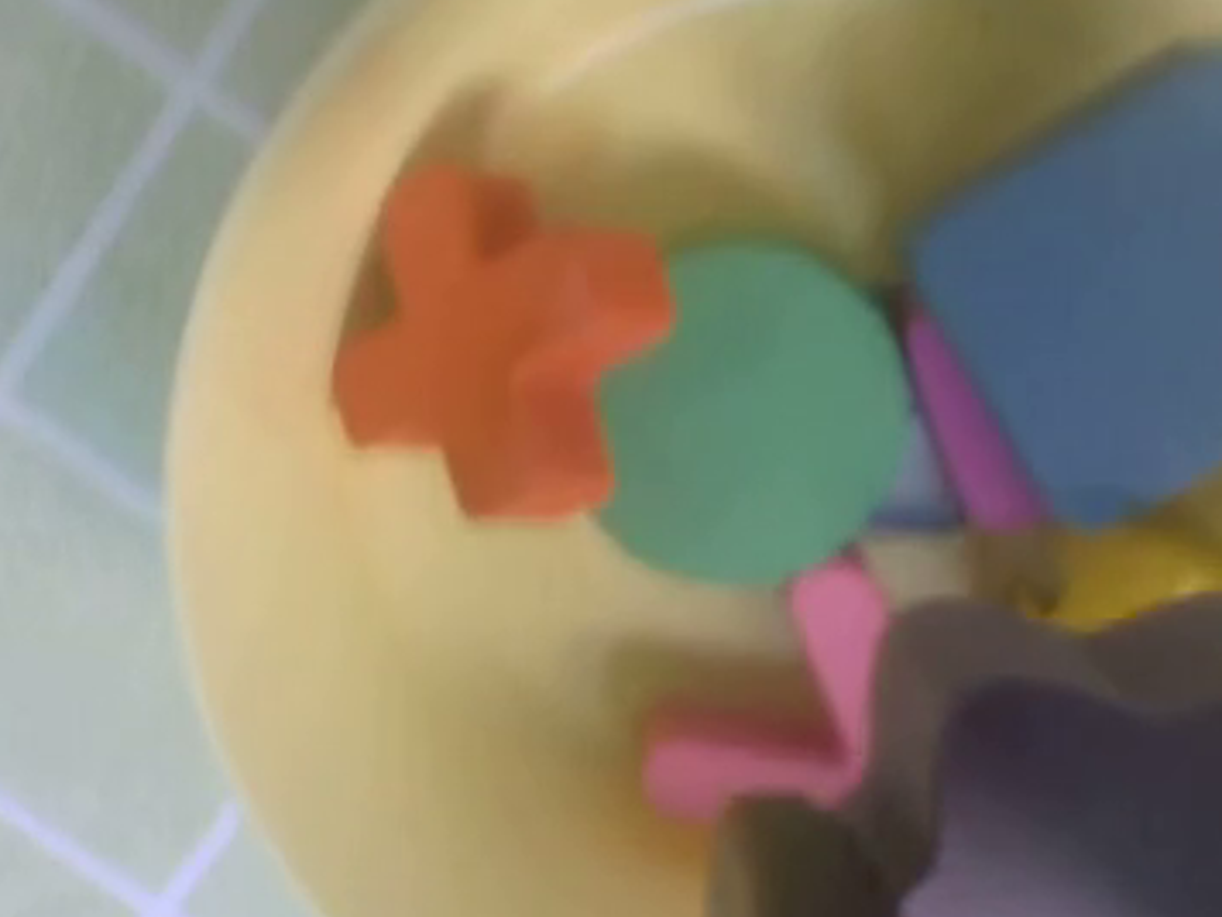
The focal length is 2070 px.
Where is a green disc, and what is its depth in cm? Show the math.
Location: (756, 406)
Opposite edges: (762, 242), (762, 585)
Span in the image = 585 - 242 = 343 px
Actual span ~ 3.5 cm
Depth = focal length * actual span / span in the image = 2070 * 3.5 / 343 = 21.1 cm
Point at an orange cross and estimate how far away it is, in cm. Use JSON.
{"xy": [492, 348], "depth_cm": 20.4}
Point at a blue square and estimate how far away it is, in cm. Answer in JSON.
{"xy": [1148, 286], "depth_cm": 19.3}
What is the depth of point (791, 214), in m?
0.22
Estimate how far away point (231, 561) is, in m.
0.20
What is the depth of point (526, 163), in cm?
21.8
